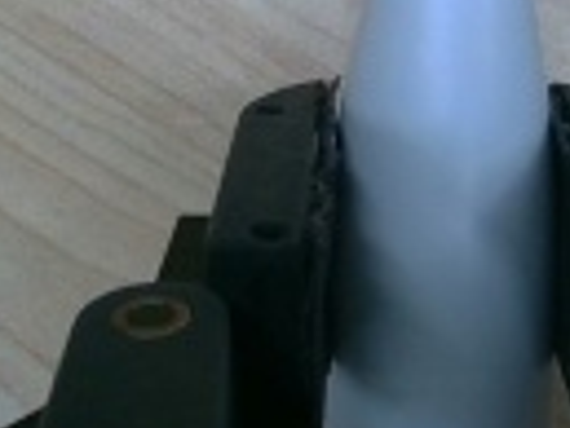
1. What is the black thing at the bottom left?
Part of the robot's gripper
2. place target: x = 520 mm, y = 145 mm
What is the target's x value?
The target's x value is 520 mm.
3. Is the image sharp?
No, the image is rather blurry and low in detail.
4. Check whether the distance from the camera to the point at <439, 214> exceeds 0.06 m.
yes
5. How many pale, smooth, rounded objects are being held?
There is one pale, smooth object being held.
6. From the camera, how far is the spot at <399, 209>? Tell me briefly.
The depth is 0.088 m.
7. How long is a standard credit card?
A standard credit card is about 85.6 mm long.
